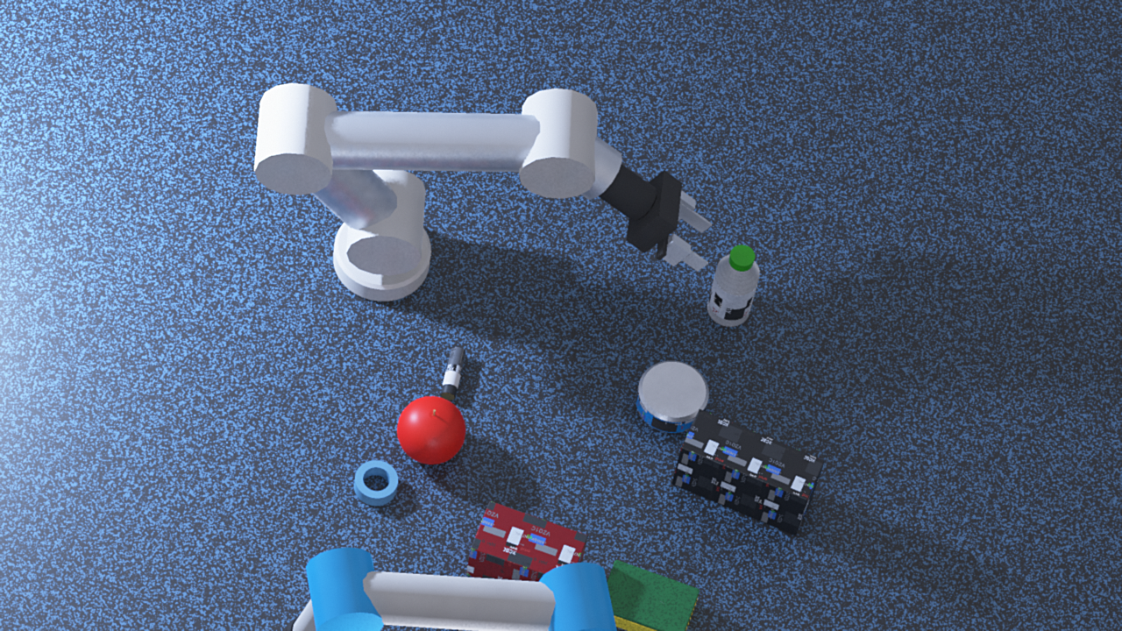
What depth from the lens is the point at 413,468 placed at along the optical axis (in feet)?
15.575

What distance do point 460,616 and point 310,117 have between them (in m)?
0.756

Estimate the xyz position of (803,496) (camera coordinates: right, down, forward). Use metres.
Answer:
(0.282, 0.211, 4.678)

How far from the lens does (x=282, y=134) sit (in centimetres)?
462.1

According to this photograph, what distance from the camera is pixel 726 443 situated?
15.432ft

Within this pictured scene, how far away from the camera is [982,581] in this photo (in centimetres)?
474.7

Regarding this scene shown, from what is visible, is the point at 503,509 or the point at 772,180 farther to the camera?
the point at 772,180

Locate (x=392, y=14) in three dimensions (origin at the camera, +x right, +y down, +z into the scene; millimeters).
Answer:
(-214, -381, 5082)

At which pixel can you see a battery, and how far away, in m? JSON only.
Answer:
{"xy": [453, 373], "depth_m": 4.799}

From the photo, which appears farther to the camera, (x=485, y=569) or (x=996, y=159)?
(x=996, y=159)

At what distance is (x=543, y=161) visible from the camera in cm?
468.8

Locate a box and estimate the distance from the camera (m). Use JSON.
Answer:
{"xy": [747, 471], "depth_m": 4.687}

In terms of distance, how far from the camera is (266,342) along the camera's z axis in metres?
4.816

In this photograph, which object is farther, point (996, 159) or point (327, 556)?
point (996, 159)

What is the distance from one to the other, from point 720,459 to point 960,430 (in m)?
0.337

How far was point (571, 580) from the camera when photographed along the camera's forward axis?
412.9 cm

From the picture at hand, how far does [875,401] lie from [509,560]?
0.531 metres

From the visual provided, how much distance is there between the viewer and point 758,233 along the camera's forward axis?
16.300 feet

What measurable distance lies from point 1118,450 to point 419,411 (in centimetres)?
85.6
